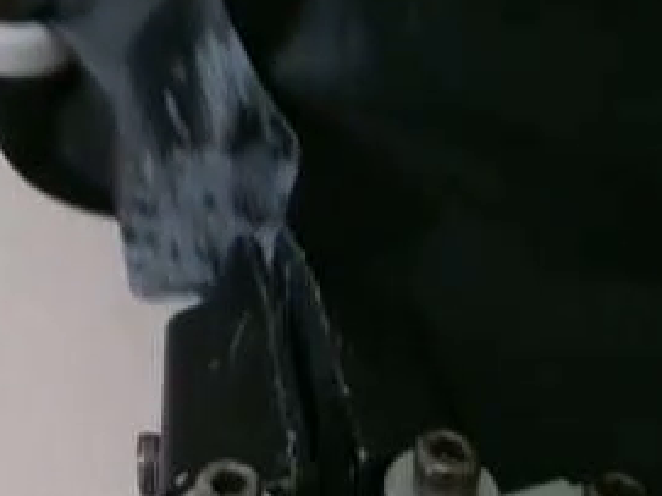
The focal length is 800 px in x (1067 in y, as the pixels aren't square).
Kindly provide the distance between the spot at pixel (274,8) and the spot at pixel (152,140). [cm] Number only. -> 2.8
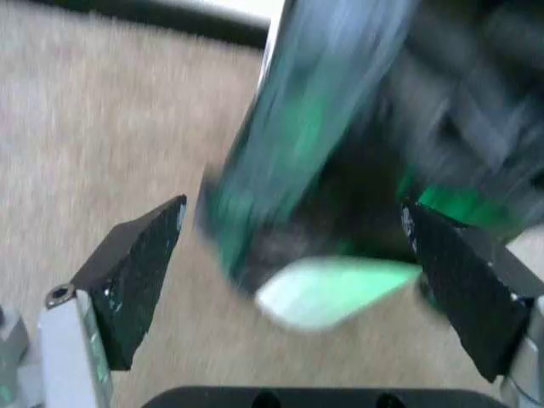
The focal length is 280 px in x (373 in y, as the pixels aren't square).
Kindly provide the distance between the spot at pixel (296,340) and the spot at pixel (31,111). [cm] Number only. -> 42.8
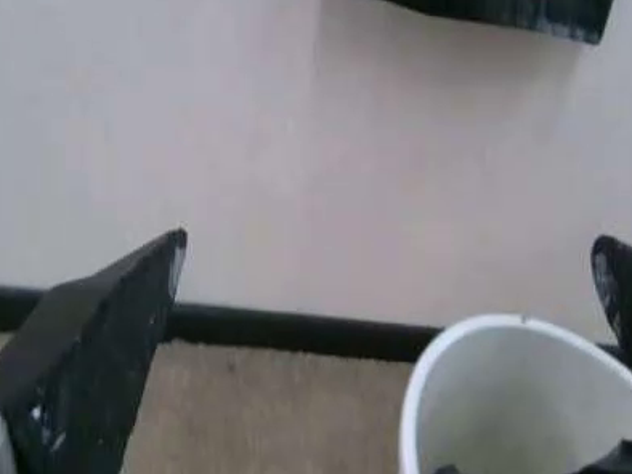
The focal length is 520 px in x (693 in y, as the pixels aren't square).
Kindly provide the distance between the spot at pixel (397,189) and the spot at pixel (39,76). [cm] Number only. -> 39.8
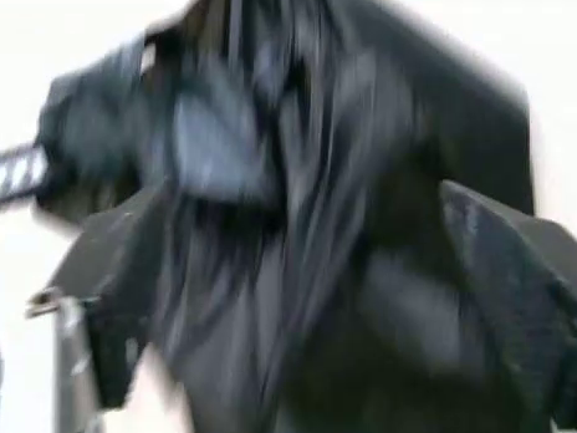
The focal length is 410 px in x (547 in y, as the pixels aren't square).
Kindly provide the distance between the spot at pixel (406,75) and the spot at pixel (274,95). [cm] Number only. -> 8.3
